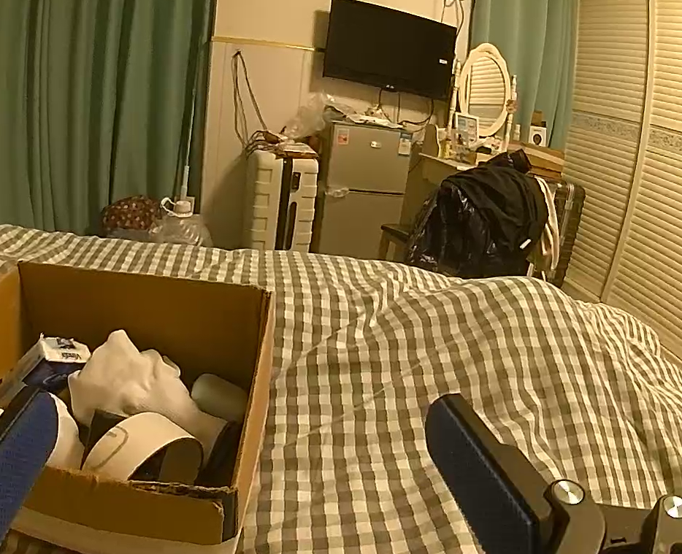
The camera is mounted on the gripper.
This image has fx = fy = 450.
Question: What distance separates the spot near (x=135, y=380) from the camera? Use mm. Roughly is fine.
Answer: 302 mm

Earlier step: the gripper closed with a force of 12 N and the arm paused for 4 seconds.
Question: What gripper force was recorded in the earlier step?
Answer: 12 N

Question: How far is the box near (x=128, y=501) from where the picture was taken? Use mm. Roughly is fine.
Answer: 171 mm

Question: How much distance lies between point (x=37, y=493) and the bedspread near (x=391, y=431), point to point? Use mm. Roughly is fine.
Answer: 259 mm

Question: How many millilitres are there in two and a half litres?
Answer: There are 2,500 millilitres in two and a half litres.

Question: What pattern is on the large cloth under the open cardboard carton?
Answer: Checked, in white and grey-brown

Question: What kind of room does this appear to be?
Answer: It appears to be a bedroom.

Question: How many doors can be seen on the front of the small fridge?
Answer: The small fridge has two doors.

